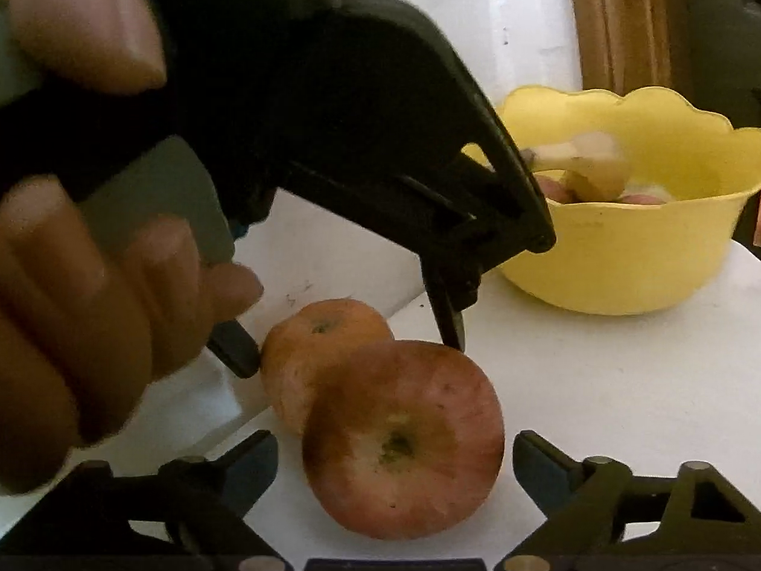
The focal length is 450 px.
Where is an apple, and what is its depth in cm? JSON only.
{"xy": [405, 429], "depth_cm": 13.8}
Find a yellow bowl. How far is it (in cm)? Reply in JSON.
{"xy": [616, 260], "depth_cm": 19.8}
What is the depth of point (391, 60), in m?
0.080
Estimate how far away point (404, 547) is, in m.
0.160
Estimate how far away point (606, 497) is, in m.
0.074
